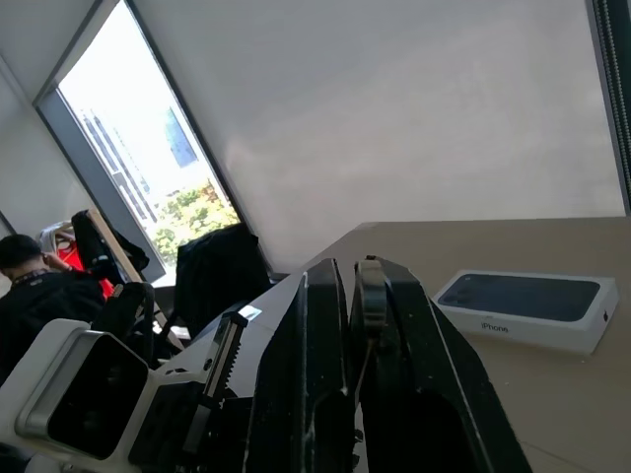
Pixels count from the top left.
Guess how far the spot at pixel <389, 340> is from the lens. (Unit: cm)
6.8cm

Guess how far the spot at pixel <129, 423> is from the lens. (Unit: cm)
17.8cm

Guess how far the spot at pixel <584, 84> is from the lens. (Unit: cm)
65.5cm

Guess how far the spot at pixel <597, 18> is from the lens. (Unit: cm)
57.8cm

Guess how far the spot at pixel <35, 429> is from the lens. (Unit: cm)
14.2cm

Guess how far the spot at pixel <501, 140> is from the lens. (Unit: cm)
80.2cm

